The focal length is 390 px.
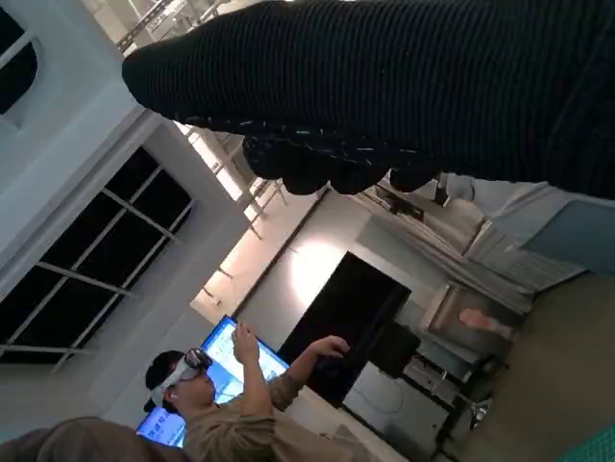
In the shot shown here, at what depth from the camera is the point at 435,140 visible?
0.063 metres

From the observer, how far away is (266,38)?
0.069 metres

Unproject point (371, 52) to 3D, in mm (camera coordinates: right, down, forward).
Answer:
(10, -29, 62)

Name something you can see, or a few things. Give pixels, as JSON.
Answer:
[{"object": "person", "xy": [221, 409]}]

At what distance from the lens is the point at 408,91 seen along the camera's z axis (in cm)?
6.2

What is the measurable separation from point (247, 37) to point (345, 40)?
19mm

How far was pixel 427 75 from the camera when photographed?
0.197 ft

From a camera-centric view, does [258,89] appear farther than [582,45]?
Yes

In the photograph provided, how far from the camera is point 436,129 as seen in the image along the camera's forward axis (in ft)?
0.205

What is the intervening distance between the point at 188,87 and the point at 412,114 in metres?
0.046

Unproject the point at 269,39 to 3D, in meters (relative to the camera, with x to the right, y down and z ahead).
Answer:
(-0.007, -0.034, 0.069)

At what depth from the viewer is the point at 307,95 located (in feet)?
0.224

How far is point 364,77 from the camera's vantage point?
64mm

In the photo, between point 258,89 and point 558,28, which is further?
point 258,89

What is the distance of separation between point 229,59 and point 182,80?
0.042ft

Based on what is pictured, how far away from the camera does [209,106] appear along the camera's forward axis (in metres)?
0.079
